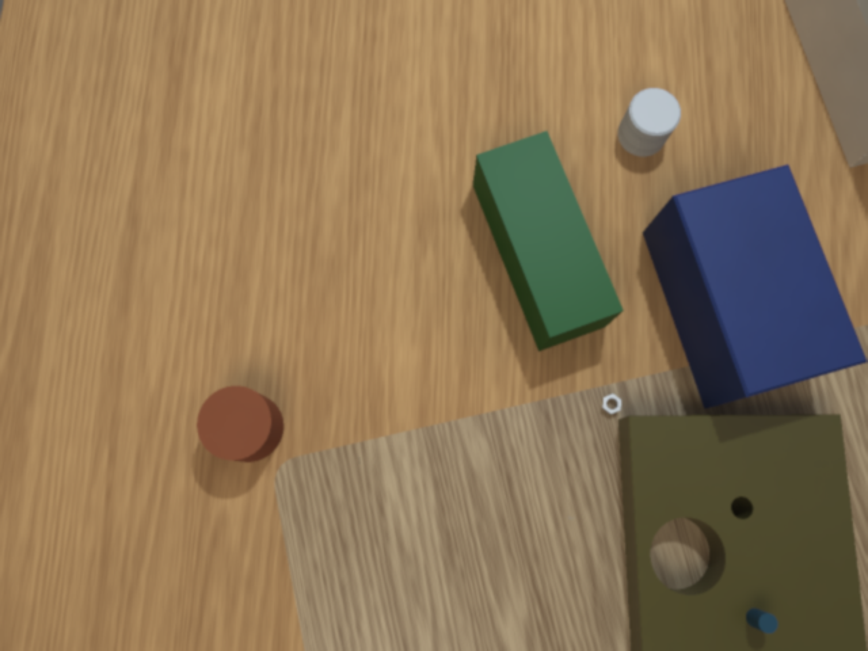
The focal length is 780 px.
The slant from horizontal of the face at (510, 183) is 0 degrees.
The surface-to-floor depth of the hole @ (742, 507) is 1.7 centimeters.
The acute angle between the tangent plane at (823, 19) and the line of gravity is 0 degrees.
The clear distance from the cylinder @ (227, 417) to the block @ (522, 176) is 14.6 centimeters.
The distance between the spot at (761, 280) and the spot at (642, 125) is 11.1 centimeters.
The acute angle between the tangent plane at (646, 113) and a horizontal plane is 0 degrees.
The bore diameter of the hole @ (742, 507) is 1.1 centimeters.
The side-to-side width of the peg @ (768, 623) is 0.9 centimeters.
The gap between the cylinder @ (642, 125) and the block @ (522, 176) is 5.1 centimeters.
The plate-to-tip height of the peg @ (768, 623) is 1.6 centimeters.
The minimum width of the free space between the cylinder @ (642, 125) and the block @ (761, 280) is 4.4 centimeters.
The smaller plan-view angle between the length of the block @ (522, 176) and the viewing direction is 21 degrees.
